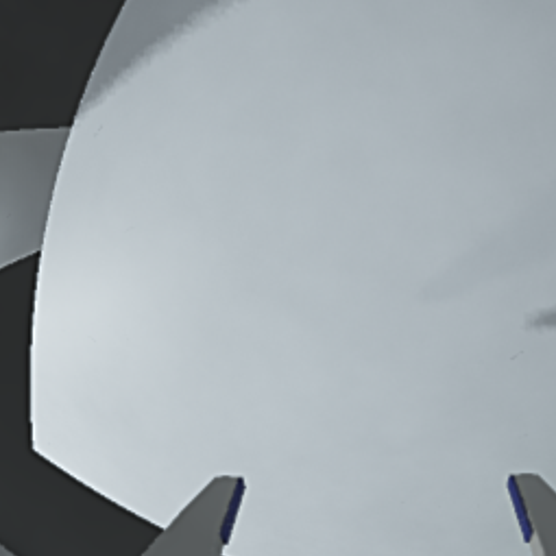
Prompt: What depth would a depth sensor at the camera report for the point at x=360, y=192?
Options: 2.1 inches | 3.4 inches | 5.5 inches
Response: 5.5 inches

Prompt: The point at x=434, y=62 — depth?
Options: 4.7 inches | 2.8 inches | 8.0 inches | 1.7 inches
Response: 4.7 inches

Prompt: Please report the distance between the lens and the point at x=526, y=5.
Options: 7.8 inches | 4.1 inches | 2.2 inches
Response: 4.1 inches

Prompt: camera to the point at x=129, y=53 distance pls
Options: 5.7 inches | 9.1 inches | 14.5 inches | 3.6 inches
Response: 5.7 inches

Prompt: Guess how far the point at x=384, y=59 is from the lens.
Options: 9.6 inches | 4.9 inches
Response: 4.9 inches

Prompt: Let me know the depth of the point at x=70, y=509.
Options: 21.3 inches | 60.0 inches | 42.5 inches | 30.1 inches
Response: 60.0 inches

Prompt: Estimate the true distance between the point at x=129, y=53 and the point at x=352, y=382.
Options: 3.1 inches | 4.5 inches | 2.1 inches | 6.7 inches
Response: 6.7 inches

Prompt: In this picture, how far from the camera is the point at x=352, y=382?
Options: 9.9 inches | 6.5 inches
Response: 6.5 inches

